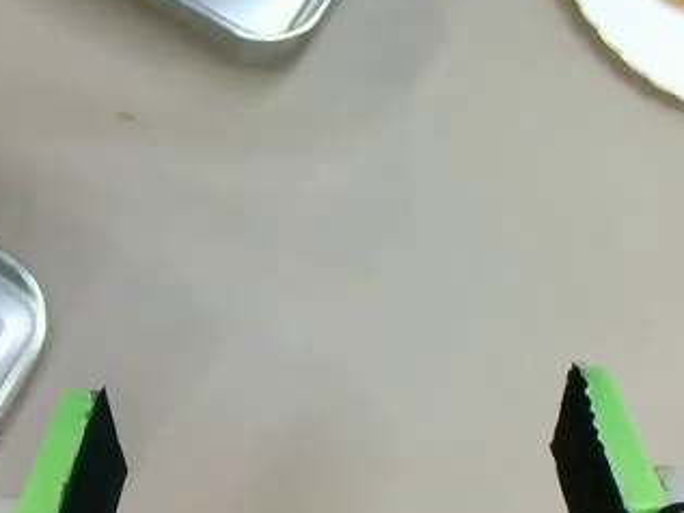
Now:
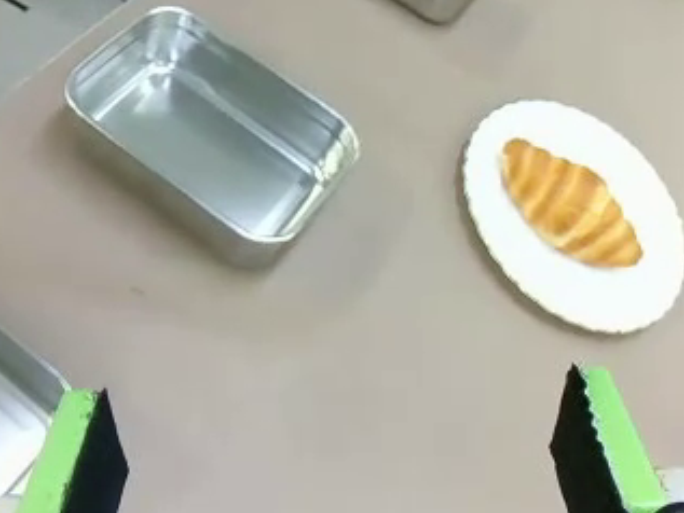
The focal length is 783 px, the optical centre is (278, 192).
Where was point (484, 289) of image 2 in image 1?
[577, 60]
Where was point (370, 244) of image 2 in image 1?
[425, 12]
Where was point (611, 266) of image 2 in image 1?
out of view
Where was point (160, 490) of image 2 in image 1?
[177, 368]
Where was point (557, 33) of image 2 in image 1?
out of view
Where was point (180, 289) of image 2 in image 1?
[180, 104]
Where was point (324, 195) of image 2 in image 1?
out of view
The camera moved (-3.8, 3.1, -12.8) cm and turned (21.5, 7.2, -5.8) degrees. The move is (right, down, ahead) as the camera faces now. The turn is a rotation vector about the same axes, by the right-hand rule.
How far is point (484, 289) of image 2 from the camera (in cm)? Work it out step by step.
Match in image 1: (577, 60)
Lens distortion: too large to triangulate
Estimated depth ≈ 56.9 cm
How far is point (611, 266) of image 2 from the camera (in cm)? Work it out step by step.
Match in image 1: out of view, so can't triangulate
Estimated depth ≈ 59.5 cm
